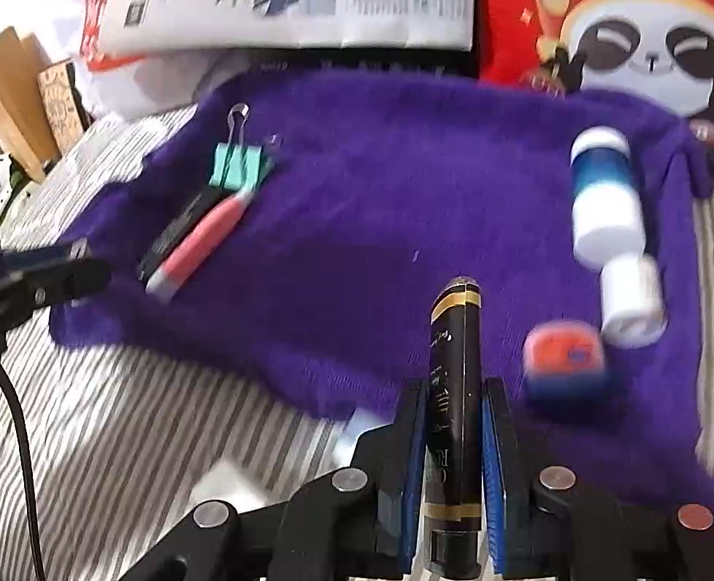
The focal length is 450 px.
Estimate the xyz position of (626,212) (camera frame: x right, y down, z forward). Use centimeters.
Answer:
(12.3, -3.6, 17.9)

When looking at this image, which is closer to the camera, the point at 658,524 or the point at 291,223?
the point at 658,524

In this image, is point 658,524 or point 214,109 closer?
point 658,524

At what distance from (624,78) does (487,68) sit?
0.309 ft

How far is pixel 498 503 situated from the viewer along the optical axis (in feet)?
0.24

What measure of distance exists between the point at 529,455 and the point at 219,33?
1.013 feet

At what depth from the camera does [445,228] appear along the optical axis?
0.24 meters

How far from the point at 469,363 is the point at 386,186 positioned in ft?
0.57

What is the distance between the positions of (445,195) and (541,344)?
11.3cm

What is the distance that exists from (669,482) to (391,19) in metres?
0.30

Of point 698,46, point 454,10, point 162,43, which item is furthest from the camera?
point 162,43

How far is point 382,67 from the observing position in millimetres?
306

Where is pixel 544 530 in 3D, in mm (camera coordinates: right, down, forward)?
(31, 43, 66)

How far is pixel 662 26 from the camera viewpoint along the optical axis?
18.2cm

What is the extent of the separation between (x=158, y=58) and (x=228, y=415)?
307 millimetres

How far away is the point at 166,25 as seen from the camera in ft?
0.83

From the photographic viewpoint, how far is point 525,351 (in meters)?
0.18

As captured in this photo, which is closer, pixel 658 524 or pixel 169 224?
pixel 658 524

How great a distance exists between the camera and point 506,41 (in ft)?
0.81

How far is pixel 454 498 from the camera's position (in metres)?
0.10

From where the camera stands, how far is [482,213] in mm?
238

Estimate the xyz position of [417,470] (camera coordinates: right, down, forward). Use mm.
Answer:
(11, 35, 83)

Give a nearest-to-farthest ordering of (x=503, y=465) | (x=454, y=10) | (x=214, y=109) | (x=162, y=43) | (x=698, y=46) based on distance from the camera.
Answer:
(x=503, y=465) < (x=698, y=46) < (x=454, y=10) < (x=162, y=43) < (x=214, y=109)
